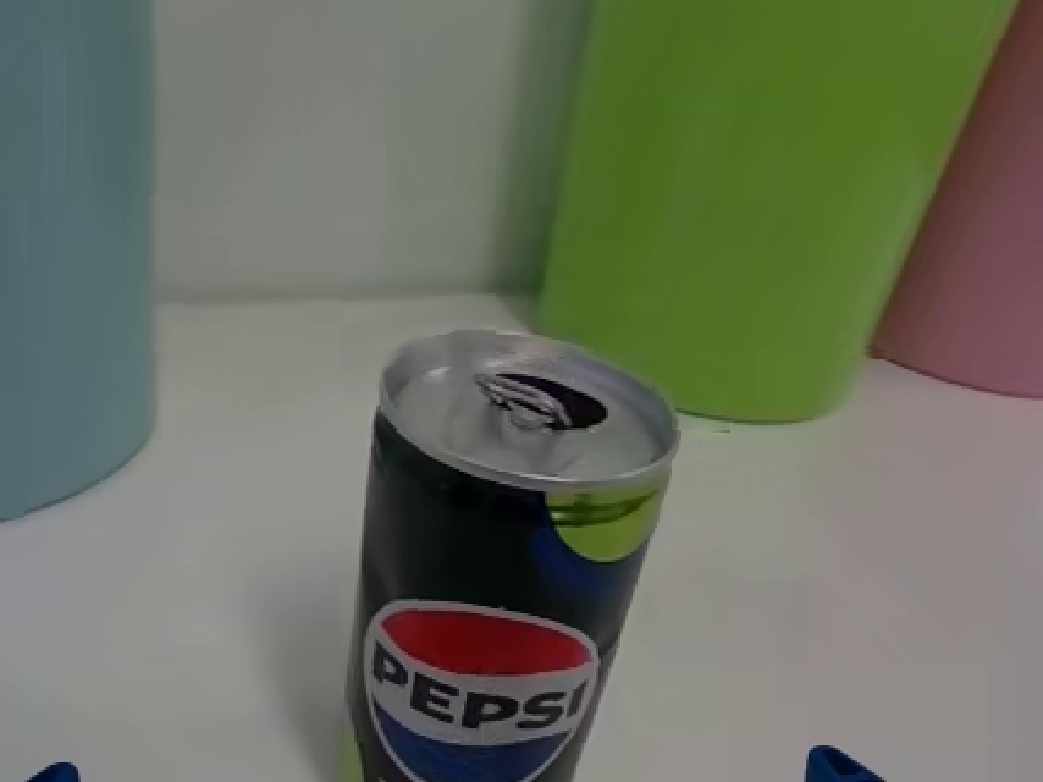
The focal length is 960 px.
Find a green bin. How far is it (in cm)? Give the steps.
Location: (785, 69)
Opposite edges: (585, 47), (965, 115)
Size in pixels = √((965 − 585)² + (115 − 47)²) = 386 px
Physical size ≈ 14.4 cm
Depth = focal length × physical size ÷ size in pixels = 960 × 14.4 ÷ 386 = 35.8 cm
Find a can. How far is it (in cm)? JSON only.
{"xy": [499, 621], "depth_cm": 15.9}
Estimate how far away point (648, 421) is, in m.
0.168
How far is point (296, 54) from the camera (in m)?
0.385
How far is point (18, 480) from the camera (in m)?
0.277
